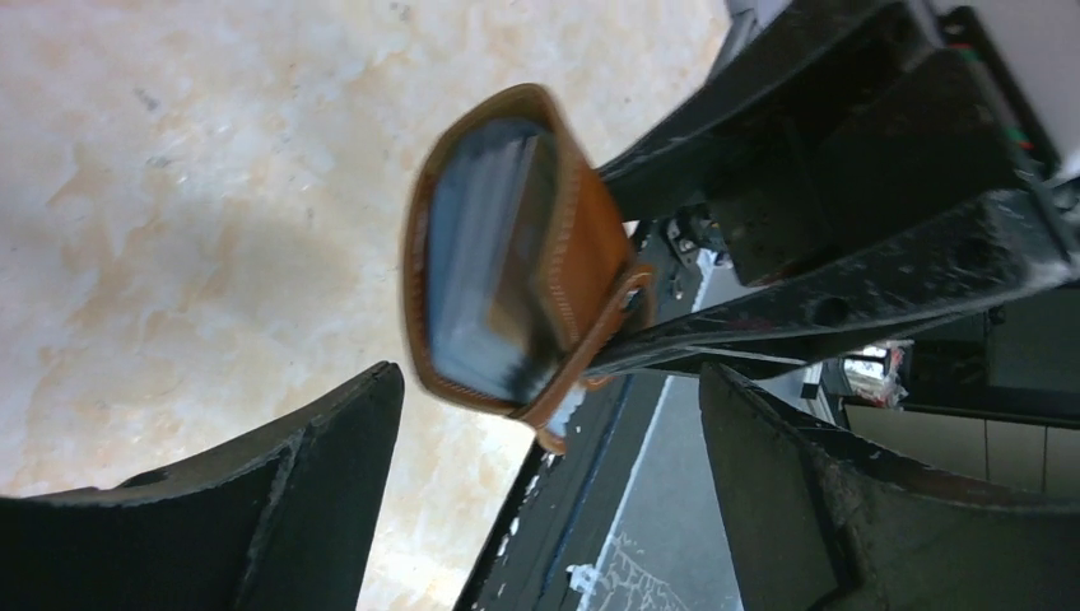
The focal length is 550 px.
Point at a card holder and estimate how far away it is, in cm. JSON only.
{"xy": [568, 289], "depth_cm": 13.5}
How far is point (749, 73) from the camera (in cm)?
15.2
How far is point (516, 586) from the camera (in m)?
0.40
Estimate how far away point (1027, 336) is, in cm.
398.8
